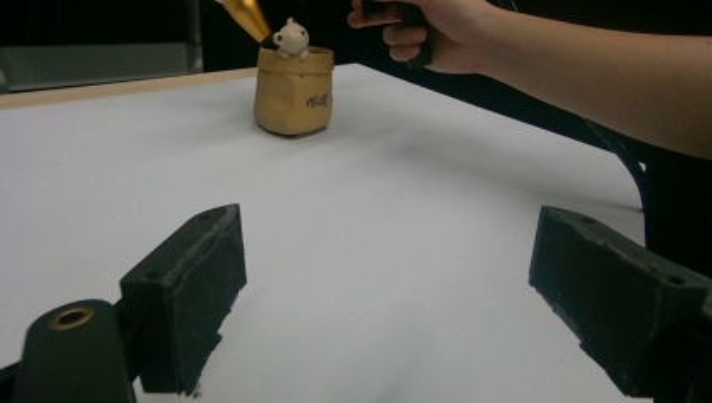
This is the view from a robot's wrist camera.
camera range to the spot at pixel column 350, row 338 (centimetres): 18.9
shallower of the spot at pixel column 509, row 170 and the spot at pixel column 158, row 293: spot at pixel column 158, row 293
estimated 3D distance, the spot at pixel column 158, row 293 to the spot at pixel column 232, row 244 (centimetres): 2.7
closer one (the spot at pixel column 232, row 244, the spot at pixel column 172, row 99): spot at pixel column 232, row 244
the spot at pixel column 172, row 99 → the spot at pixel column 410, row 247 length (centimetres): 31.0
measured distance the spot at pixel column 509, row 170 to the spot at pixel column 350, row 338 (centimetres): 30.2
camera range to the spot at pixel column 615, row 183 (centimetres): 43.5
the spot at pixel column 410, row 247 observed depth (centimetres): 26.3
